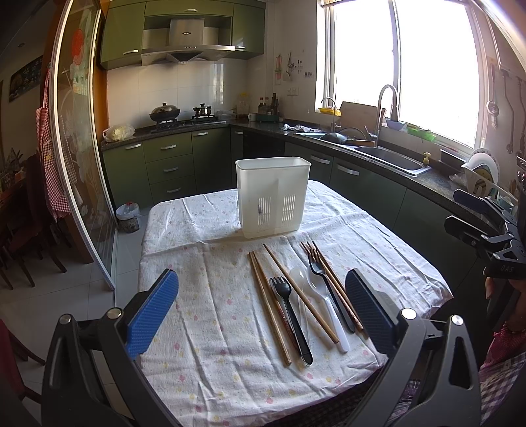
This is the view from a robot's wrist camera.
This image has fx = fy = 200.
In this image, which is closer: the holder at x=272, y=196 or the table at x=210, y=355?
The table.
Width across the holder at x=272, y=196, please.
5.6 inches.
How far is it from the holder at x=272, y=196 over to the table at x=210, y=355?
11.9 inches.
